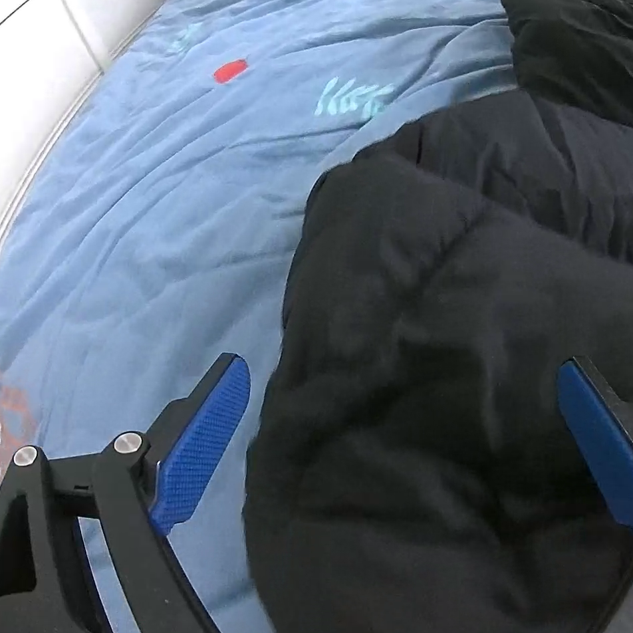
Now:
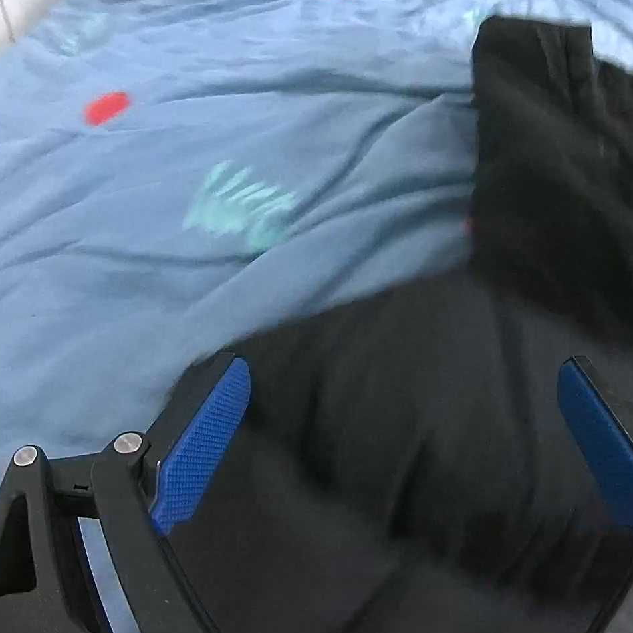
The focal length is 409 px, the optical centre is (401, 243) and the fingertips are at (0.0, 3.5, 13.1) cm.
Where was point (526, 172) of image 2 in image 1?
[539, 28]
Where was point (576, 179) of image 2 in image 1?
[572, 24]
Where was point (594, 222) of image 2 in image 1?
[593, 46]
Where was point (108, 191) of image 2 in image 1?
[249, 110]
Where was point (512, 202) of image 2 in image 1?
[536, 47]
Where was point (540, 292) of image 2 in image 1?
[567, 95]
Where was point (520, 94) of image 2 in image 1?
out of view
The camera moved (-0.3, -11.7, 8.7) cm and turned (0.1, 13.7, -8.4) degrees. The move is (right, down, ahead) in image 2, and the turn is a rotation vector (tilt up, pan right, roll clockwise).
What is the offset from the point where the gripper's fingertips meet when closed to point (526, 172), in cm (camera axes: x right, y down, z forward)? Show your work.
Same point in image 1: (539, 28)
Lens distortion: too large to triangulate
Estimated depth ≈ 20.9 cm
Right of the camera ≈ 6.7 cm
Down from the camera ≈ -3.8 cm
From the fingertips = (right, down, depth) - fingertips = (6.7, -3.8, 20.9) - (0.0, 3.5, 13.1) = (6.7, -7.3, 7.8) cm
Between the fingers? no
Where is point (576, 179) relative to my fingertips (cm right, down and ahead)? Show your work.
Same point in image 1: (572, 24)
Lens distortion: too large to triangulate
Estimated depth ≈ 19.6 cm
Right of the camera ≈ 9.0 cm
Down from the camera ≈ -3.3 cm
From the fingertips = (right, down, depth) - fingertips = (9.0, -3.3, 19.6) - (0.0, 3.5, 13.1) = (9.0, -6.8, 6.5) cm
Between the fingers? no
